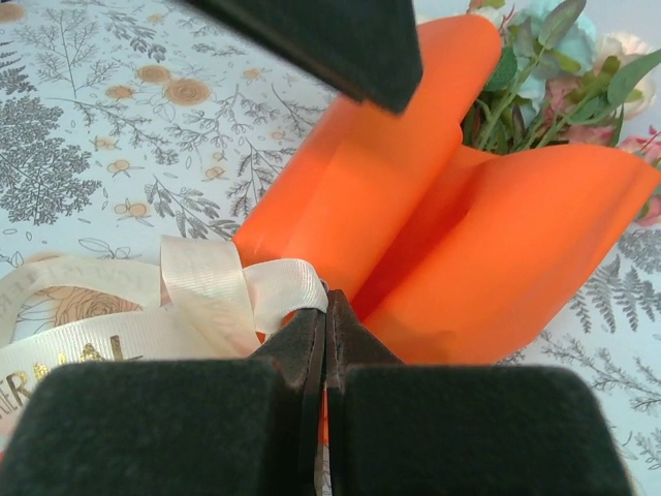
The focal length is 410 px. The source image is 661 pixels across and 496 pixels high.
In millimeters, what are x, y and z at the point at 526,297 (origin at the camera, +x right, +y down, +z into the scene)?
(93, 24, 195)

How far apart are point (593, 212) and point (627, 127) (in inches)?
6.71

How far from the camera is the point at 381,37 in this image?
0.088 m

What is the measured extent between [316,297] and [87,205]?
22.4 cm

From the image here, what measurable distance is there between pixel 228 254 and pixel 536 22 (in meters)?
0.307

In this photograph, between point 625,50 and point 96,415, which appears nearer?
point 96,415

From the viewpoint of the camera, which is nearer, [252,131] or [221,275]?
[221,275]

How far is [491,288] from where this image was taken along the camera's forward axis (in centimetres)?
18.9

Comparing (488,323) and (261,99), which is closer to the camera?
(488,323)

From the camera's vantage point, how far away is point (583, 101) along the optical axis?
0.306 m

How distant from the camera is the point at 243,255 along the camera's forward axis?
0.188 m

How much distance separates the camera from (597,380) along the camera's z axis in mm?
252

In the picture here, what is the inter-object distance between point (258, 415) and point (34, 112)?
39.0 centimetres

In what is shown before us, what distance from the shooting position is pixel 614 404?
0.799 feet

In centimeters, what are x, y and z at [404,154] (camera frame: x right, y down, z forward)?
(3.5, -4.5, 20.0)

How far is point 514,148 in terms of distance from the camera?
0.306 m

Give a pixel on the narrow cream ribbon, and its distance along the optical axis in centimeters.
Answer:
(207, 290), 13.0 centimeters

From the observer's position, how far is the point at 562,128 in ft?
1.009
